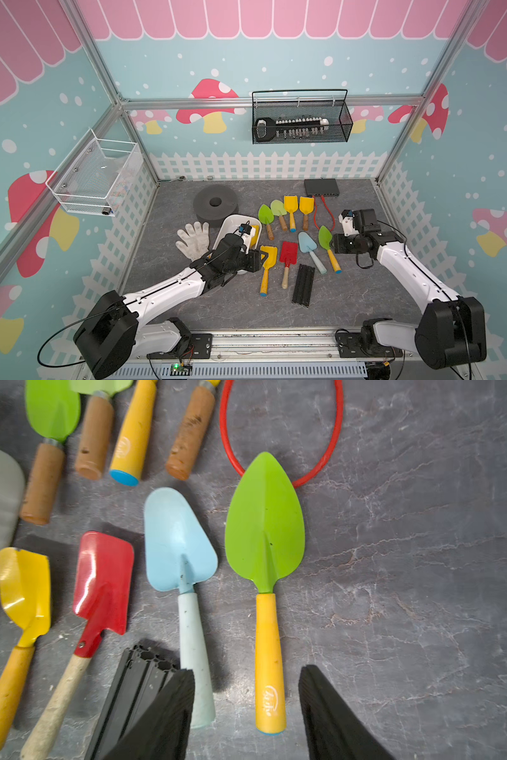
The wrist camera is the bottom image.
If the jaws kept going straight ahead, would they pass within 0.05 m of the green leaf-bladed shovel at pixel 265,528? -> yes
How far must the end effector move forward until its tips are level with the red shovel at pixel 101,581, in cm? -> around 13.4 cm
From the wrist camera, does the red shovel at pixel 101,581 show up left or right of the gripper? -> left
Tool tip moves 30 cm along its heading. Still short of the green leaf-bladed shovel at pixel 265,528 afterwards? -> no
